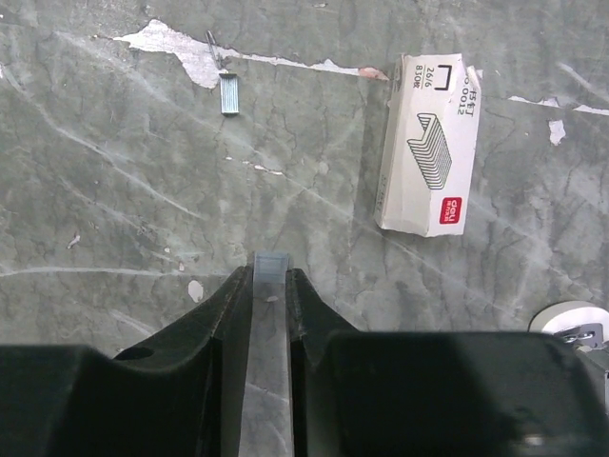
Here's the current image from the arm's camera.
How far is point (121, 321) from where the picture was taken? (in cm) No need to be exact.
About 15 cm.
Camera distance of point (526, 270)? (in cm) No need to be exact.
About 16 cm.
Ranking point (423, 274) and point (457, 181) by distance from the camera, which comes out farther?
Point (423, 274).
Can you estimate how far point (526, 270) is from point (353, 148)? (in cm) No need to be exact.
About 8 cm.
